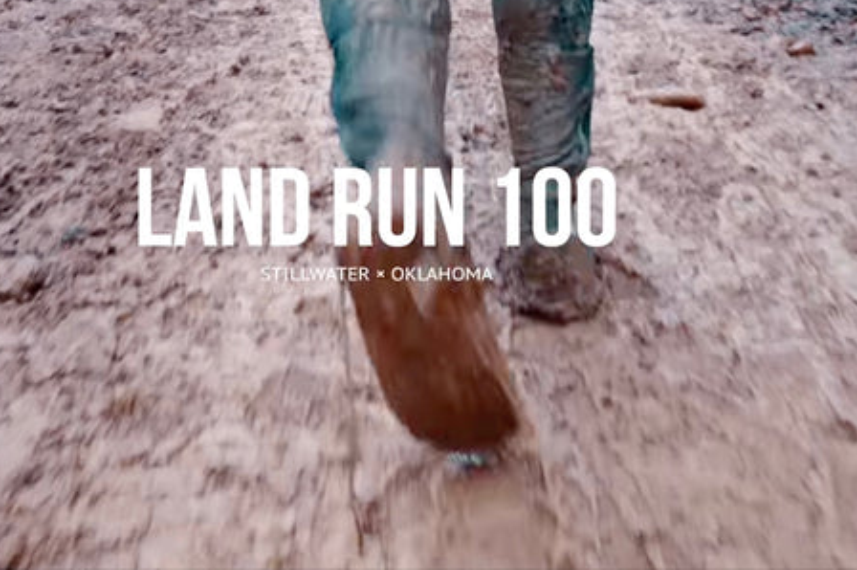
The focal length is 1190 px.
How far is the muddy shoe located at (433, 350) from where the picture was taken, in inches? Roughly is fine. Roughly 45 inches.
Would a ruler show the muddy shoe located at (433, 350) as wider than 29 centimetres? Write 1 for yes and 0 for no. 0
